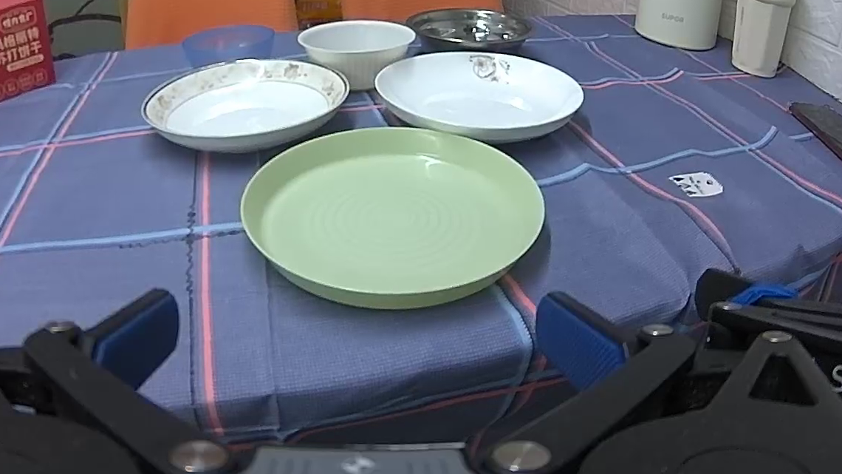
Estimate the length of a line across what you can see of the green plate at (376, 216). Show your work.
Real span ≈ 17.2 cm
Edges: (241, 218), (543, 218)
Span in the image = 543 - 241 = 302 px
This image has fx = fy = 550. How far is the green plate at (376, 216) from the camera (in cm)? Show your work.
Distance = focal length × real span / span in the image = 550 × 17.2 / 302 = 31.3 cm
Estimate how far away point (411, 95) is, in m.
0.482
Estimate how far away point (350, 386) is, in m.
0.226
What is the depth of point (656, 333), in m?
0.093
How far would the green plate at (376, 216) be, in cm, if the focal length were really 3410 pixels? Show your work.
Distance = focal length × real span / span in the image = 3410 × 17.2 / 302 = 194.2 cm
